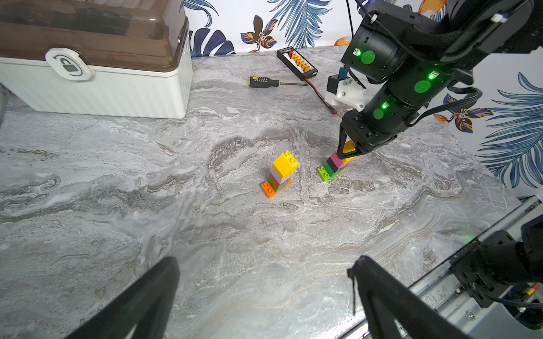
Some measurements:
Going from the bottom of the image toward the top, which do you get to later: the yellow top brick at (285,165) or the black-and-yellow screwdriver at (257,81)? the black-and-yellow screwdriver
If you rotated this photo by 180 degrees, would the black-and-yellow screwdriver at (257,81) be the higher of the two, compared with the yellow top brick at (285,165)? no
Is it correct to say that the yellow top brick at (285,165) sits farther from the camera than the black-and-yellow screwdriver at (257,81)? no
Switching sharp focus from the black-and-yellow screwdriver at (257,81) to the yellow top brick at (285,165), should the focus distance move nearer or farther? nearer
